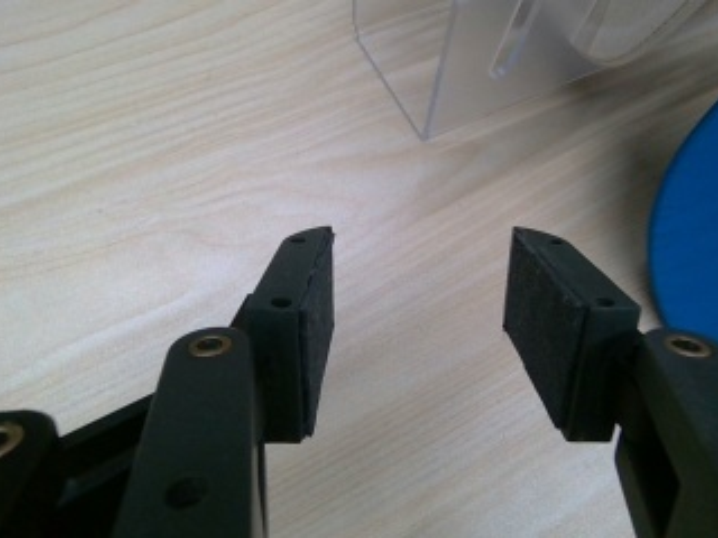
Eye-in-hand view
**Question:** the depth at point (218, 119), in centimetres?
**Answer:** 20.2 centimetres

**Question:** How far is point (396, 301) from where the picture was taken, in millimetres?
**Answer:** 176 millimetres

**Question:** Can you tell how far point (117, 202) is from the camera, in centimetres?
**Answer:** 18.7 centimetres

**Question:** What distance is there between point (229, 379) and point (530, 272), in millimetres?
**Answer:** 62 millimetres

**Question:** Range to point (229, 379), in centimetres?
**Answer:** 6.8 centimetres

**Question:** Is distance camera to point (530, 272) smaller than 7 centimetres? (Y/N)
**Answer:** N

